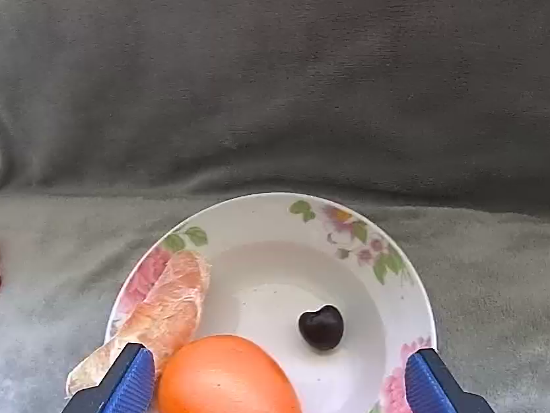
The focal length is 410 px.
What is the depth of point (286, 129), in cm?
24.7
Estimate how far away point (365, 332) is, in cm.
20.8
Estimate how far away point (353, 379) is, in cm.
20.0
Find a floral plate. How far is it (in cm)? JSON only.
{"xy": [394, 257], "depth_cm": 20.3}
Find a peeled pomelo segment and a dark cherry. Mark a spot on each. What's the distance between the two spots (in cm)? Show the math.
Peeled pomelo segment: at (169, 311), depth ≈ 20.2 cm
Dark cherry: at (322, 328), depth ≈ 20.8 cm
Offset in the image plane ≈ 7.9 cm
Depth offset = 20.8 - 20.2 = 0.6 cm
Distance = √(offset in the image plane² + depth offset²) = √(7.9² + 0.6²) = 7.9 cm
